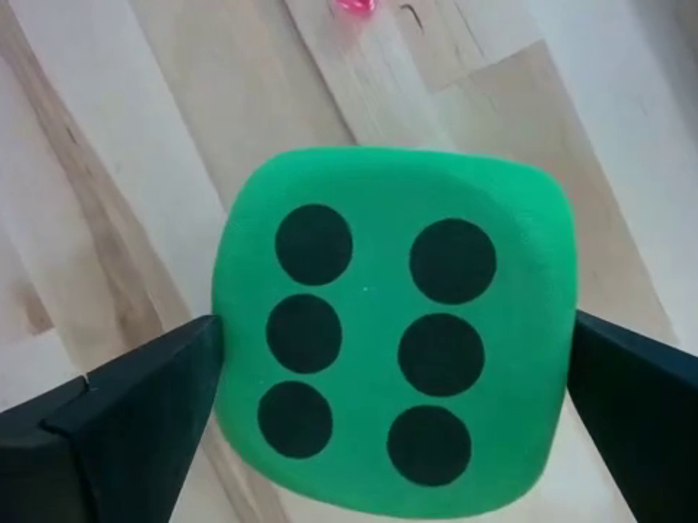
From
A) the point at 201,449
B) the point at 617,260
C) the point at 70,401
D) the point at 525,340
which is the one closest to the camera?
the point at 70,401

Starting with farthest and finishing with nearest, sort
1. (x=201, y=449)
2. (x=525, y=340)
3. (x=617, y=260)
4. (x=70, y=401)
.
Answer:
(x=201, y=449)
(x=617, y=260)
(x=525, y=340)
(x=70, y=401)

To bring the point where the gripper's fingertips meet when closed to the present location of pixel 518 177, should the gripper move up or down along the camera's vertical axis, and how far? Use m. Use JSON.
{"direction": "up", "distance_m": 0.034}

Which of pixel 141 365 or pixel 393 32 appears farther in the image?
pixel 393 32

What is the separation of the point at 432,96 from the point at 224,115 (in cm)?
7.8

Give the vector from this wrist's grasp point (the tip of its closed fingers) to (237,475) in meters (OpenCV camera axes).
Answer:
(-0.057, 0.069, 0.084)

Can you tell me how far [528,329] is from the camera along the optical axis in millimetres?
91

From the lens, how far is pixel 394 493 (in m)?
0.098

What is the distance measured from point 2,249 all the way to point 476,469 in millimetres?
202

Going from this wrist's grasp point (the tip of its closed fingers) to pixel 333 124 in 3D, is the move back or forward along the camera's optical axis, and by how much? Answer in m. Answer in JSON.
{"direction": "forward", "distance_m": 0.066}

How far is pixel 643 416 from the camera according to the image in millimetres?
78

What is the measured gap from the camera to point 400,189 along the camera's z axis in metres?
0.091

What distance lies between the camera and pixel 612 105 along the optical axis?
163mm

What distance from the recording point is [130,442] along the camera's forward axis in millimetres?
71

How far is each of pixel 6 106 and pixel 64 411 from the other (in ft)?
0.589

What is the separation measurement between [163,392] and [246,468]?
129 millimetres

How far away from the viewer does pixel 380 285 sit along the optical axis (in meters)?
0.094

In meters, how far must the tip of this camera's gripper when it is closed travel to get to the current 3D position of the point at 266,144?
0.103

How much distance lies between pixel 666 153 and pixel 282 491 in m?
0.193

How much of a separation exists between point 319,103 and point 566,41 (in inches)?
3.53

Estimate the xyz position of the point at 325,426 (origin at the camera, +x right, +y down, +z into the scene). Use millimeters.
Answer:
(-5, 34, 98)

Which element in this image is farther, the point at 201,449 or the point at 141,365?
the point at 201,449

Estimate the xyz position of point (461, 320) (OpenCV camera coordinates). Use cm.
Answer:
(2.2, 1.1, 9.3)

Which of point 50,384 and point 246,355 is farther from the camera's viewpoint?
point 50,384

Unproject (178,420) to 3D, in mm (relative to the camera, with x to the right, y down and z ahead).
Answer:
(-31, 29, 85)

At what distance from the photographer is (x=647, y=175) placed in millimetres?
164

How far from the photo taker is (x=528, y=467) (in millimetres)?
94
